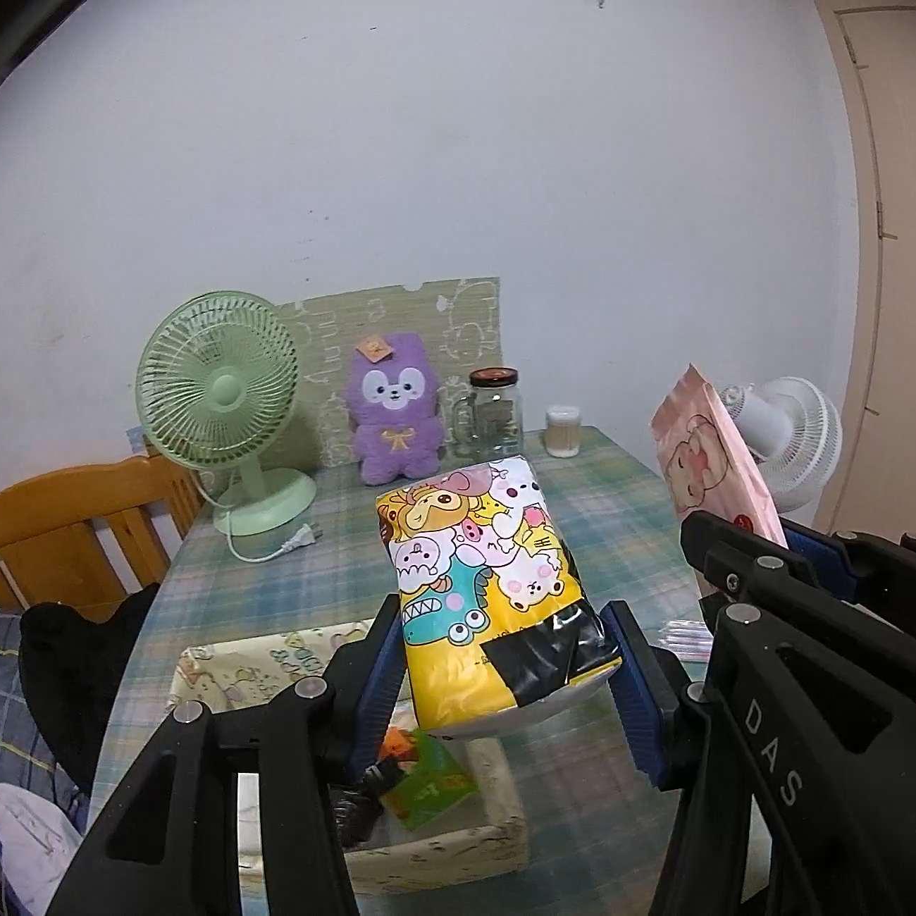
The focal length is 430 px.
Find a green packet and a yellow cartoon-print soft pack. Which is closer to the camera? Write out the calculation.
Green packet: pixel (437, 783), depth ≈ 21.4 cm
Yellow cartoon-print soft pack: pixel (472, 542), depth ≈ 11.4 cm
Comparison: 11.4 < 21.4
Closer to the camera: yellow cartoon-print soft pack
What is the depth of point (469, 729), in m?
0.090
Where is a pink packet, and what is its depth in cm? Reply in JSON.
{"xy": [707, 462], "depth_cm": 13.1}
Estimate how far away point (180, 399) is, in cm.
37.8
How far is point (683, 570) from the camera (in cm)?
42.9
